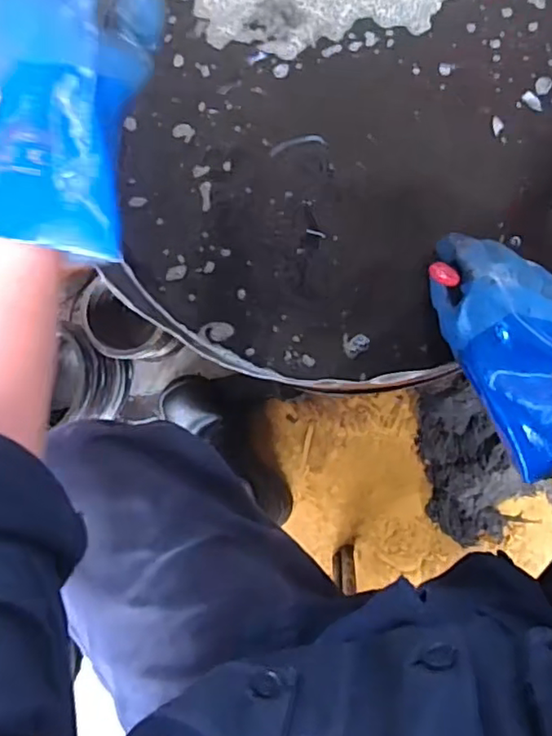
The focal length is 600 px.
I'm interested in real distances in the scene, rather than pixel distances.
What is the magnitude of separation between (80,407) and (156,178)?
30.9cm

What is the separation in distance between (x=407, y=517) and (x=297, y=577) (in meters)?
0.37

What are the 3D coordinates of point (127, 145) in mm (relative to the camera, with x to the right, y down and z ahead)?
(-150, -232, 632)

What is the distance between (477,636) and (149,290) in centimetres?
43.6

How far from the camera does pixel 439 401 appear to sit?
81.2 centimetres

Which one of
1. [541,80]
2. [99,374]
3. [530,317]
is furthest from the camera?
[99,374]

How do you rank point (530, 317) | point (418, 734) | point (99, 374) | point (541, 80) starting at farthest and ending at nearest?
point (99, 374) > point (541, 80) > point (530, 317) > point (418, 734)

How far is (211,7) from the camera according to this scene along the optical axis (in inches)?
24.48

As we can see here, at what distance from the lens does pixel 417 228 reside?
1.919 feet

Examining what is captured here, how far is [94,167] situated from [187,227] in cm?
26.5

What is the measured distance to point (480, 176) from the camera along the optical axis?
575 millimetres

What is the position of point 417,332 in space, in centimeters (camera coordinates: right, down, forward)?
(14.3, -3.7, 58.1)

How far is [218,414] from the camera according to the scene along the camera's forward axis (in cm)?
84.1

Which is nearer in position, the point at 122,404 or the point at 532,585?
the point at 532,585

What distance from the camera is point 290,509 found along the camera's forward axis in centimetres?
88.6

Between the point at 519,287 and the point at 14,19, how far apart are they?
381 millimetres

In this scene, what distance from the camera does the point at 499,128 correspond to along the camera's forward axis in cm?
57.0

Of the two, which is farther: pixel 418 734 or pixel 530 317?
pixel 530 317

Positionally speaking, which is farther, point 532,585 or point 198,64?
point 198,64

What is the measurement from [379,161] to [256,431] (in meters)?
0.44

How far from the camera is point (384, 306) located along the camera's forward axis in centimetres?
59.2

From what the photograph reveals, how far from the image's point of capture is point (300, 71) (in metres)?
0.61

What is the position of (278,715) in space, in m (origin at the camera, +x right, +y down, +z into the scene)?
(0.003, 0.174, 0.312)
